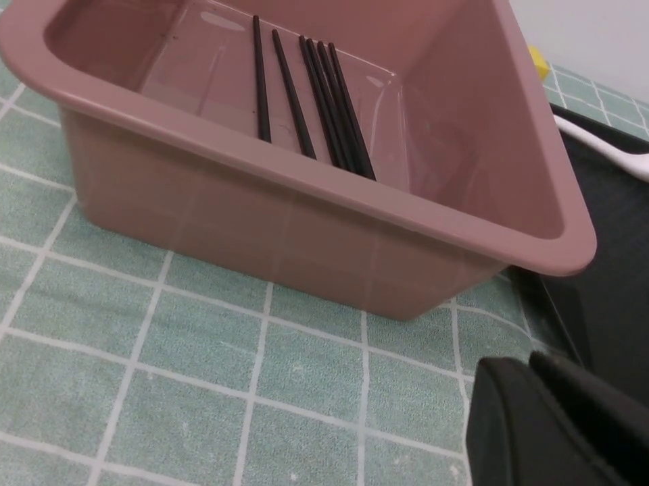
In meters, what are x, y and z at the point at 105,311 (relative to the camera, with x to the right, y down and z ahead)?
(-0.087, 0.027, 0.238)

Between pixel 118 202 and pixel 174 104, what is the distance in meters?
0.120

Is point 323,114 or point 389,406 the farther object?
point 323,114

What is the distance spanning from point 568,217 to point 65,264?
0.202 m

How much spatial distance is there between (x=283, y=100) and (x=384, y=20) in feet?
0.357

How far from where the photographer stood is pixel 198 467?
21.2 cm

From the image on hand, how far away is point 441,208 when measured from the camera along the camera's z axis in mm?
217

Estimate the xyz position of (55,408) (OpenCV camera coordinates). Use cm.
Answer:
(-9.3, 5.7, 20.6)

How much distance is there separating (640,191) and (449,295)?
0.992 feet

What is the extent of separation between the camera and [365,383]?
0.263 meters

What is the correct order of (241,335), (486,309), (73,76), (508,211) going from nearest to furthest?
1. (73,76)
2. (241,335)
3. (508,211)
4. (486,309)

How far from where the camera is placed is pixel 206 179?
0.217 meters

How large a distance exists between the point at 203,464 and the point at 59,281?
9.3 centimetres

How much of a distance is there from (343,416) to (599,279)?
21.4cm

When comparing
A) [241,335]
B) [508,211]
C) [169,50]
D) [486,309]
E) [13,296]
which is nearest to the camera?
[13,296]

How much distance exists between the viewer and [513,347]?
313 mm

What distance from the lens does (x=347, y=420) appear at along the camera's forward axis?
249mm

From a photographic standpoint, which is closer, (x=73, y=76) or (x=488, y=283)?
(x=73, y=76)

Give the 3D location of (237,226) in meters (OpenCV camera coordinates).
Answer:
(-0.035, -0.007, 0.242)

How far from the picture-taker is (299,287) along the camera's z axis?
0.281 m

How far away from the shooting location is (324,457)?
0.768ft

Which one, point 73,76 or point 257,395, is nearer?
point 73,76

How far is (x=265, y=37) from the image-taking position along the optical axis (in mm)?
432
